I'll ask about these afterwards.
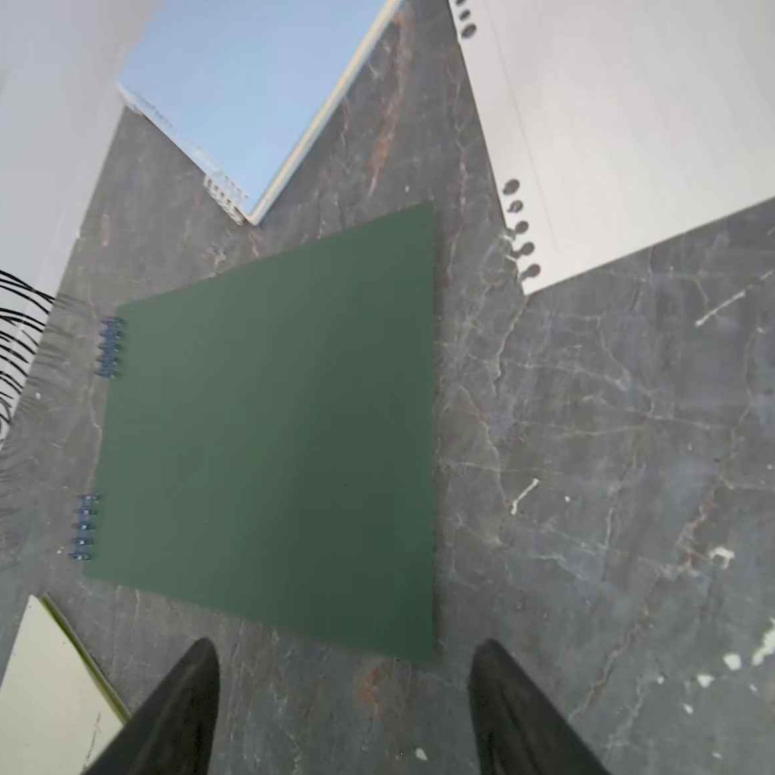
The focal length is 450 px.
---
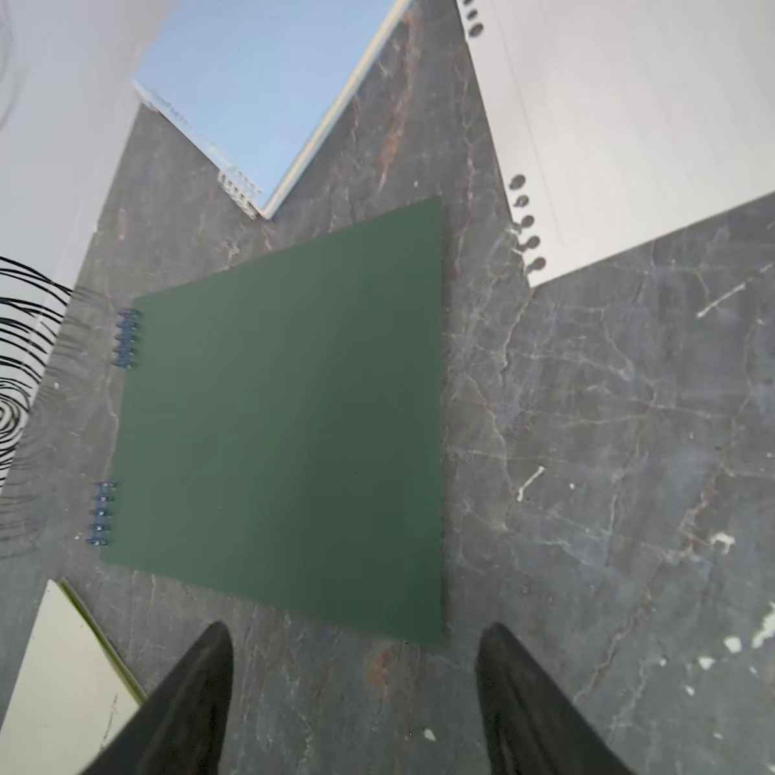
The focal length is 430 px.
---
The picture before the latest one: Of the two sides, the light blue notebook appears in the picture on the left.
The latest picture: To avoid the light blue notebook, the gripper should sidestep right.
